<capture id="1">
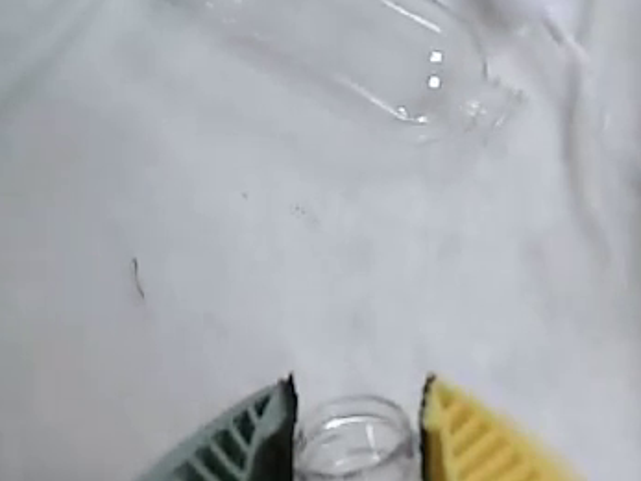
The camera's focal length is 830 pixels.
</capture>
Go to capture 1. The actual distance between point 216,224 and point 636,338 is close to 14.4 centimeters.
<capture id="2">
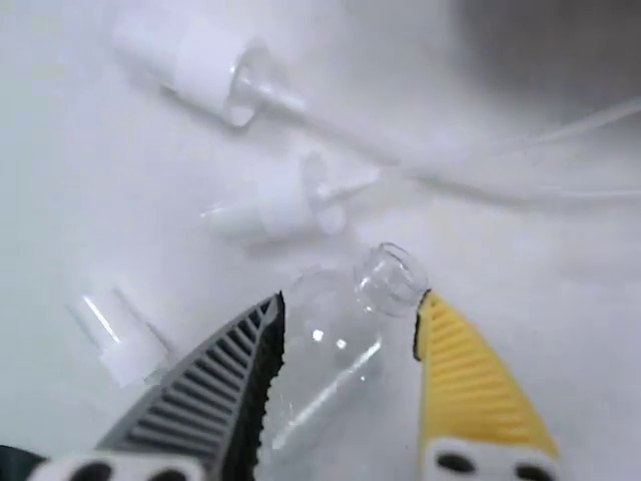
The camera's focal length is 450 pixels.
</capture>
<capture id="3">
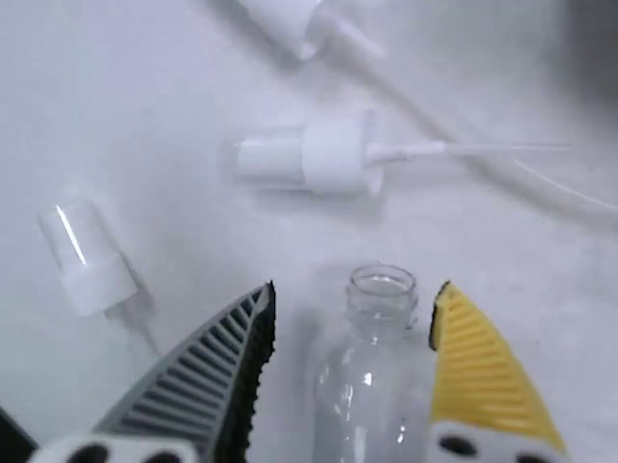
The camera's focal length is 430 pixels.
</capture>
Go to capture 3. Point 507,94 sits 11.6 centimeters from the camera.
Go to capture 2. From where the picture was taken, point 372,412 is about 17.7 centimeters away.
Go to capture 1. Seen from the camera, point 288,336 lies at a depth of 28.5 centimeters.
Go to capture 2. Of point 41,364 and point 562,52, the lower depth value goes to point 562,52.
